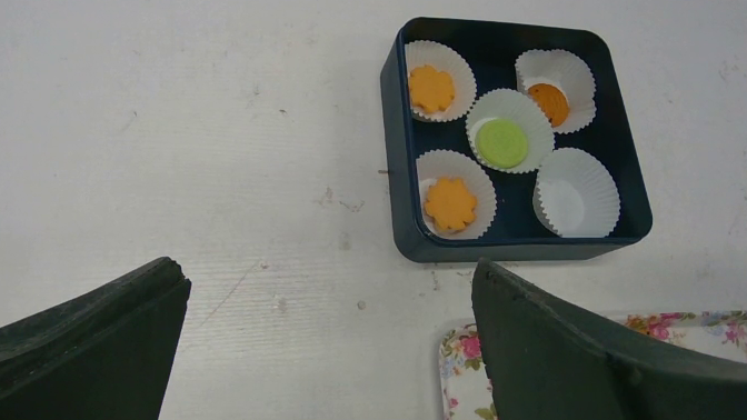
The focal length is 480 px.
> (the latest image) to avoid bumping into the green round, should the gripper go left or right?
Left
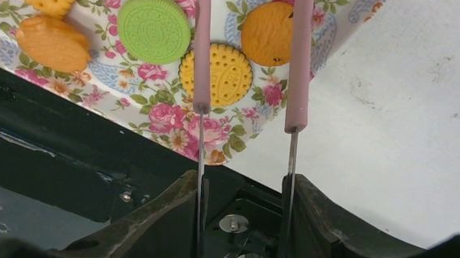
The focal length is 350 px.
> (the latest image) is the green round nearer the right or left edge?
Left
